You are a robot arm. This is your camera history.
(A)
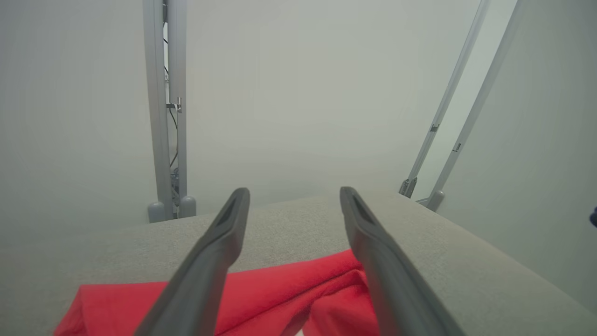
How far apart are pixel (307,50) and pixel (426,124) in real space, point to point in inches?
26.7

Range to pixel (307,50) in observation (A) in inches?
24.1

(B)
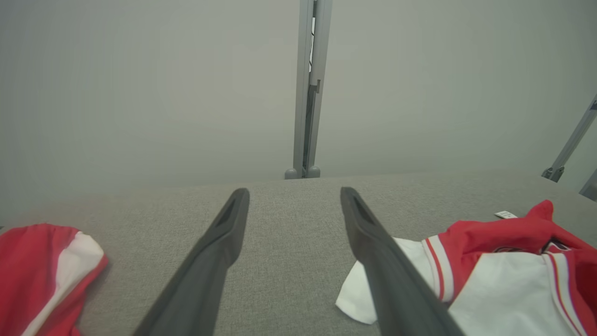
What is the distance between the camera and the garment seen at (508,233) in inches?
8.7

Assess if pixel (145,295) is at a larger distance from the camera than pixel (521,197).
no

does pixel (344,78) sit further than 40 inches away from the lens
no

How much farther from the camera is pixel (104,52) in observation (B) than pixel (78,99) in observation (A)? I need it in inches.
3.2

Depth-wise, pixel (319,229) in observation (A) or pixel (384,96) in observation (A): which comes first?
pixel (319,229) in observation (A)

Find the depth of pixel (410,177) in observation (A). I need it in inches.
43.8

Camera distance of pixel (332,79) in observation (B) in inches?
24.5

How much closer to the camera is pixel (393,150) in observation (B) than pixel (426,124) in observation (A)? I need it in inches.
9.8

